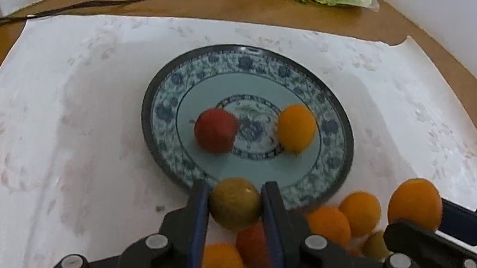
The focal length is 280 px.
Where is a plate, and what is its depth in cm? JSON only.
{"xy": [249, 82], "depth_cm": 26.4}
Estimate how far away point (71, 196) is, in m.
0.164
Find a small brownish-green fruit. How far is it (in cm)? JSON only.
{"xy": [234, 203], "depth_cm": 10.8}
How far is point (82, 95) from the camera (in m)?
0.221
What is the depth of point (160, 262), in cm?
7.2
